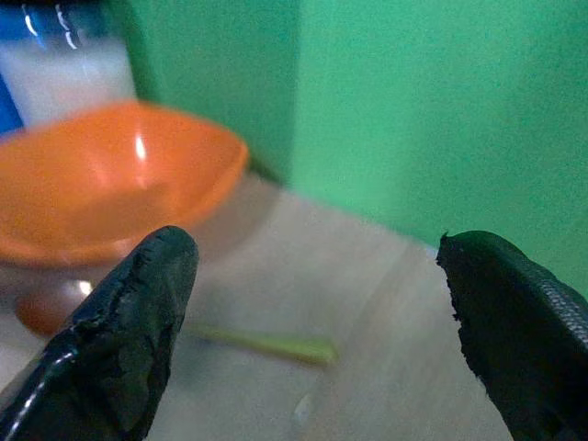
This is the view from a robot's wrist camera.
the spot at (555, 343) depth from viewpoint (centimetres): 6.1
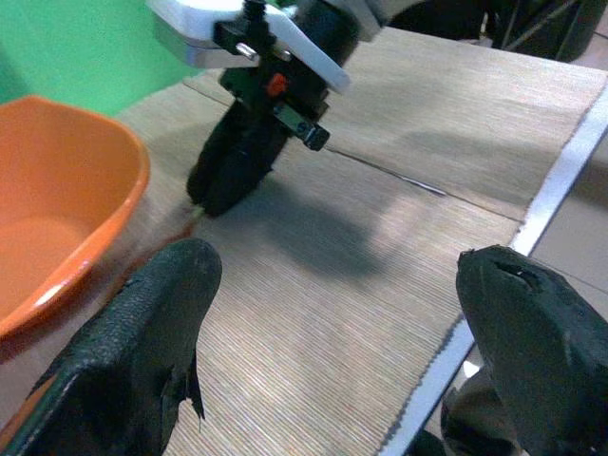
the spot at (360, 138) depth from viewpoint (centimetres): 30.3
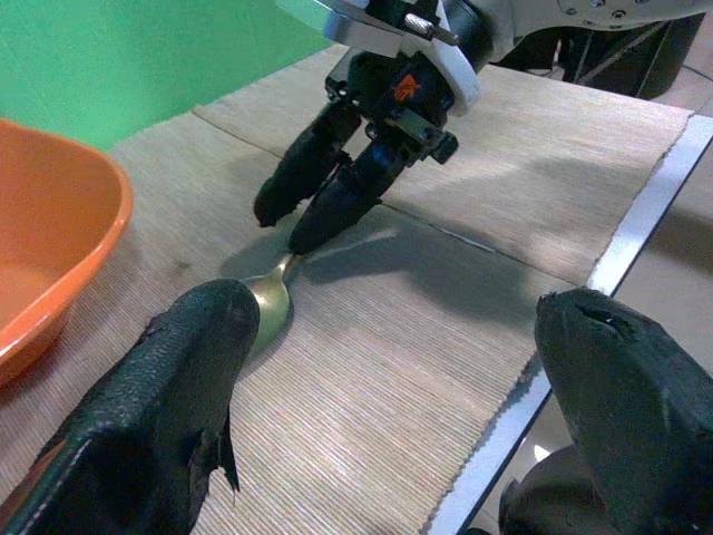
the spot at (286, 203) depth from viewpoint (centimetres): 26.3
